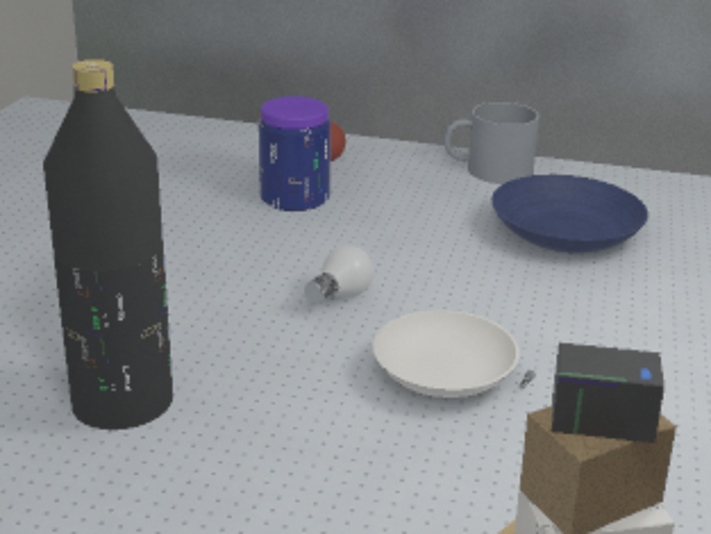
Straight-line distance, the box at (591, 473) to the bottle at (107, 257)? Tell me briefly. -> Around 42.9 cm.
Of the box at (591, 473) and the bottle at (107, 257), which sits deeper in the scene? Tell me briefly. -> The bottle, I'd say.
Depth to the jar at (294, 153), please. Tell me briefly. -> 128.7 cm from the camera.
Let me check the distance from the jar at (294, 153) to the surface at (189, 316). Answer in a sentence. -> It's about 28.0 cm.
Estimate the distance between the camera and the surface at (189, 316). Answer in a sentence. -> It's roughly 110.3 cm from the lens.
